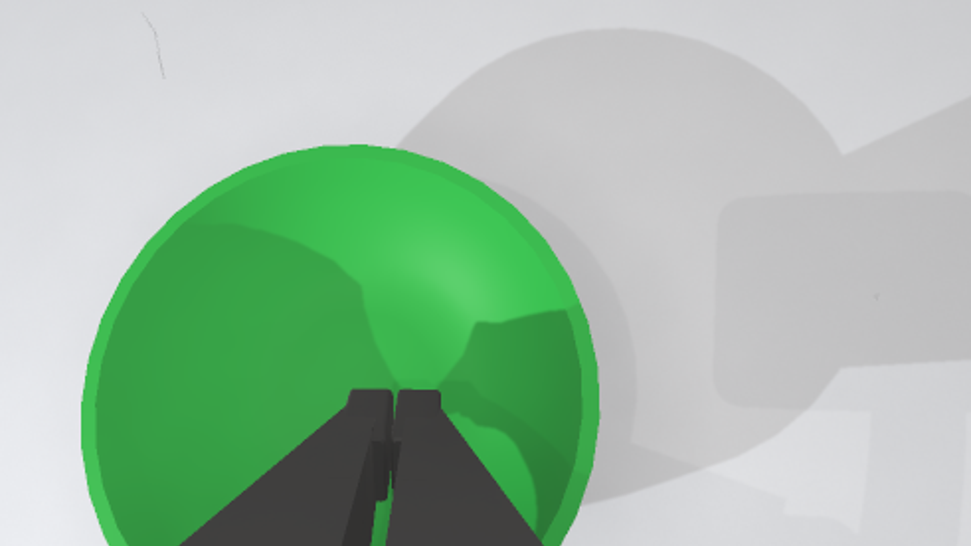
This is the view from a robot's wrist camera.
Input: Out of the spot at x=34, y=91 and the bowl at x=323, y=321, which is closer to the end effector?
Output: The bowl
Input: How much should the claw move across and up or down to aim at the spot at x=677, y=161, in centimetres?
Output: Right 6.5cm, up 4.5cm
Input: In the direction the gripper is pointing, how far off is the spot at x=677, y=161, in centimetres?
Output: 4.3cm
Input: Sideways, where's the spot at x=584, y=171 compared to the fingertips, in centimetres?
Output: Right 4.3cm
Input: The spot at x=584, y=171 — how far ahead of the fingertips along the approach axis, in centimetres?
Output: 4.4cm
